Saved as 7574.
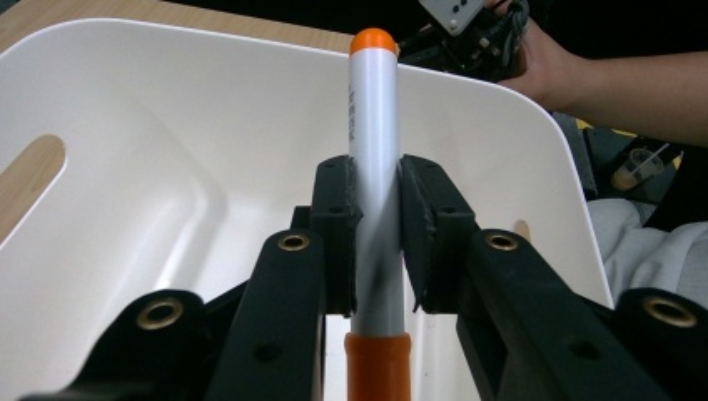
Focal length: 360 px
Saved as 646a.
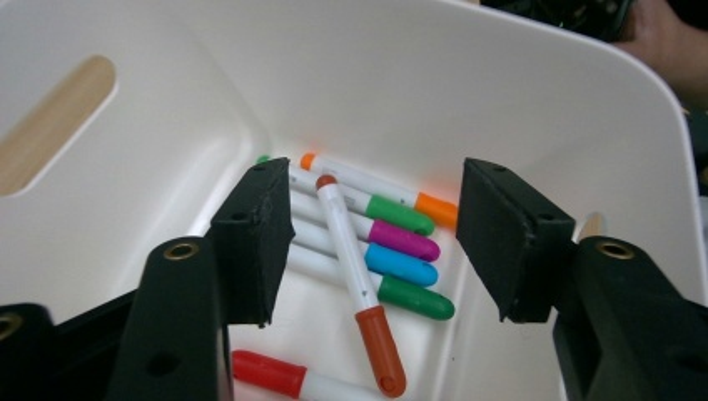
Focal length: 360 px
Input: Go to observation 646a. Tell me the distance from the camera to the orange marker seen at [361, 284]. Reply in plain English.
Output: I'd estimate 22.6cm.
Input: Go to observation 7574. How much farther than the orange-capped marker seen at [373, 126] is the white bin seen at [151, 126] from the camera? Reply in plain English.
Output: I'd say 12.9cm.
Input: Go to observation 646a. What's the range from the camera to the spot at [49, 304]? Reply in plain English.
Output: I'd estimate 18.5cm.
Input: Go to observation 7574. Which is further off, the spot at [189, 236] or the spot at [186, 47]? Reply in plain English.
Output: The farther one is the spot at [189, 236].
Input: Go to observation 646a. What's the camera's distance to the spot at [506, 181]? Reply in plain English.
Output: About 9.6cm from the camera.
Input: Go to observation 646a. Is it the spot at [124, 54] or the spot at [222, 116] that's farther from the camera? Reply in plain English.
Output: The spot at [222, 116] is further.
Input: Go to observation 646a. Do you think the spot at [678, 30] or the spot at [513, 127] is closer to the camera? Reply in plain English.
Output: the spot at [513, 127]
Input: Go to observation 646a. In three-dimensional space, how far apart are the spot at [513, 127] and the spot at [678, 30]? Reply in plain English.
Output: Best guess: 18.2cm.
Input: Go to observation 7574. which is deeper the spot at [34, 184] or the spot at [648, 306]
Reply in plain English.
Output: The spot at [34, 184] is deeper.
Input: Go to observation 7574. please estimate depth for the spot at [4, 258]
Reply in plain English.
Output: I'd estimate 17.3cm.
